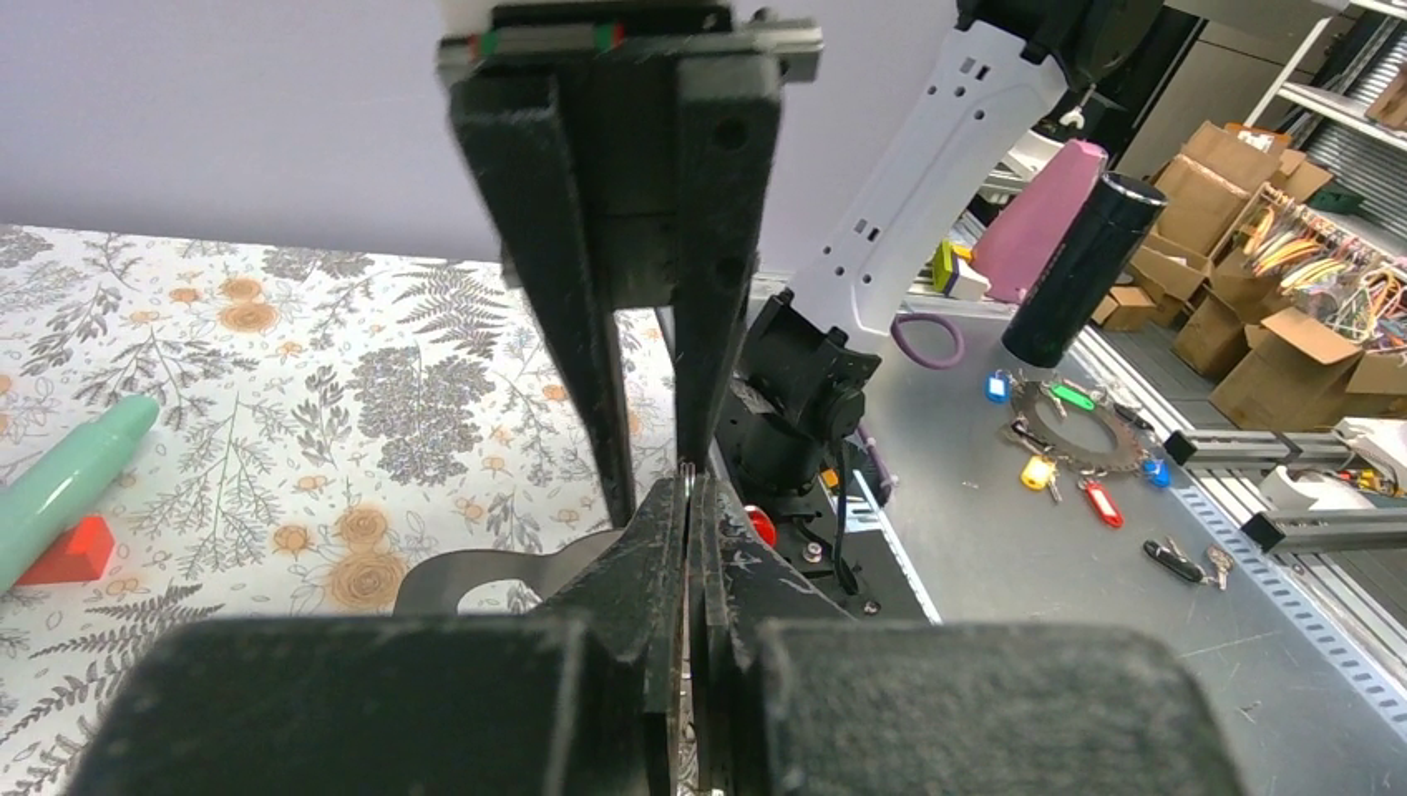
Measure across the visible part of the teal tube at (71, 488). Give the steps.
Actual span ≈ 3.7 cm
Endpoints: (42, 458), (90, 508)
Span in the image = √((90 − 42)² + (508 − 458)²) = 69 px
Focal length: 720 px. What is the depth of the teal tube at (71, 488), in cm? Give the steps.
Distance = focal length × actual span ÷ span in the image = 720 × 3.7 ÷ 69 = 38.6 cm
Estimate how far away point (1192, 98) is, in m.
3.636
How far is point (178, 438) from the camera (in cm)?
46.1
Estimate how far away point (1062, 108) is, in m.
0.422
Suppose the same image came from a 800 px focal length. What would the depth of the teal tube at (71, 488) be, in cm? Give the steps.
Distance = focal length × actual span ÷ span in the image = 800 × 3.7 ÷ 69 = 42.9 cm
